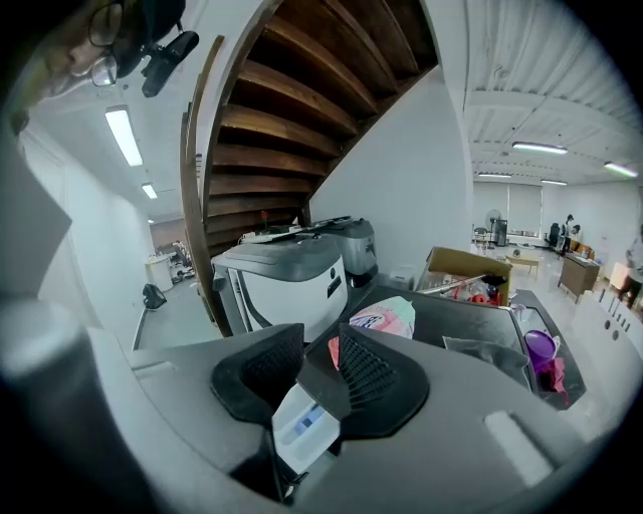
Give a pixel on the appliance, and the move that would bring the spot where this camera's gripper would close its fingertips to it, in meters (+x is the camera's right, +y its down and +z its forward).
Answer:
(286, 281), offset (-0.117, 0.055, 0.416)

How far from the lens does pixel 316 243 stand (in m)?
0.65

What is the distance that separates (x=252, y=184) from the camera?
1.23m

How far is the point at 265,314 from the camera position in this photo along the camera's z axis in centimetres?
57.7

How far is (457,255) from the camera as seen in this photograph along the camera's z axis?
0.74 m

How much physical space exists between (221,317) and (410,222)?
2.08 meters

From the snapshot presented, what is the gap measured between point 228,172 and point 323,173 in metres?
0.95

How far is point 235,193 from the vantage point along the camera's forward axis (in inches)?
45.64

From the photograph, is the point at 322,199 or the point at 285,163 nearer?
the point at 285,163

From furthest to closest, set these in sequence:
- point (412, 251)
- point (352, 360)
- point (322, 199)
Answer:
point (322, 199) > point (412, 251) > point (352, 360)

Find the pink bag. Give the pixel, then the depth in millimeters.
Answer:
(387, 319), 316 millimeters

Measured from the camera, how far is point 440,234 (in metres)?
1.13

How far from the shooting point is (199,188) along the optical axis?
39.99 inches

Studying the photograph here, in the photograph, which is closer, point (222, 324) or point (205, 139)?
point (205, 139)

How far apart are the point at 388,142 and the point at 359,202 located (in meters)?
0.64

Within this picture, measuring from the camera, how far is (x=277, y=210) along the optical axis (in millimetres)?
1868

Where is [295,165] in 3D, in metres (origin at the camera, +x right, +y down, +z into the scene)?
(-0.238, -0.787, 1.269)

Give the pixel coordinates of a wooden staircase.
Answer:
(290,110)

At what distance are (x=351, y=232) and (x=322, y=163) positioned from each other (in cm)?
93.2

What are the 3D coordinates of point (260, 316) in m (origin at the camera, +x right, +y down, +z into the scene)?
(-0.260, 0.280, 0.589)
